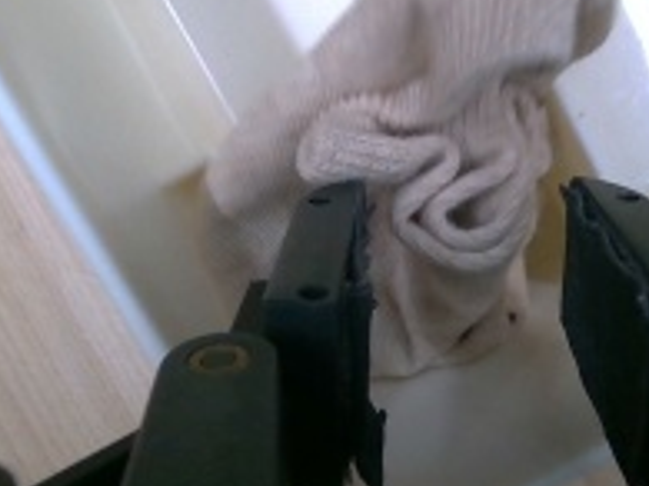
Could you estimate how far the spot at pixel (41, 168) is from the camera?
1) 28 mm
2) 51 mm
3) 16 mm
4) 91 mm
4)
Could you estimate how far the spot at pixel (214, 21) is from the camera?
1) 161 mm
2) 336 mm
1)
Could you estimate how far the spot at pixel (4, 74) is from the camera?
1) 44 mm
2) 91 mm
2)
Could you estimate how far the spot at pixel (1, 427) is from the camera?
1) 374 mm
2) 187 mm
2)
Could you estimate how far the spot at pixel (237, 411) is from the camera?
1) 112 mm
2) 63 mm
2)
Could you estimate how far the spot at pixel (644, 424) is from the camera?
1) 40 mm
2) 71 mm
2)
